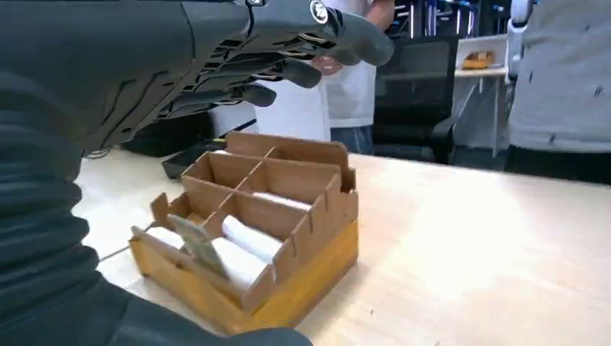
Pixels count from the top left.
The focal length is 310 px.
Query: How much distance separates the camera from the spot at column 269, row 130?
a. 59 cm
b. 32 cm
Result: a.
